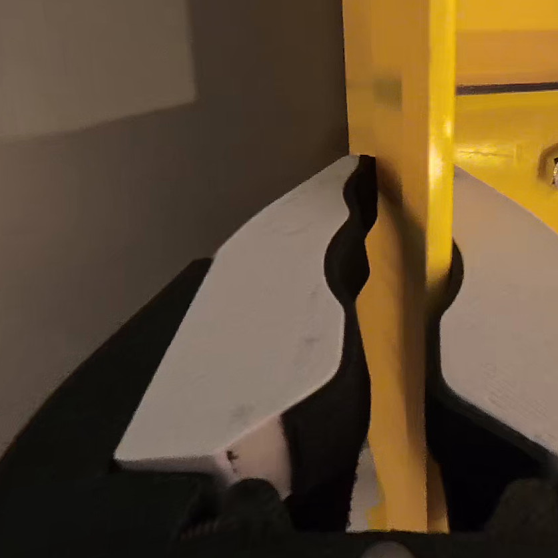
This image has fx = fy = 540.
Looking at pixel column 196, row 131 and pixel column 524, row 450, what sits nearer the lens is pixel column 524, row 450.
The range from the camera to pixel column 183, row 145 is 17.6 cm.
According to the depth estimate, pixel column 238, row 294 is 9.2 cm from the camera.
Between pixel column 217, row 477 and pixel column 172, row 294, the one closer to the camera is pixel column 217, row 477.
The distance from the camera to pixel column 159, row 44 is 16.4 cm.
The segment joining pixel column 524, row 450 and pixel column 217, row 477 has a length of 3.6 cm.
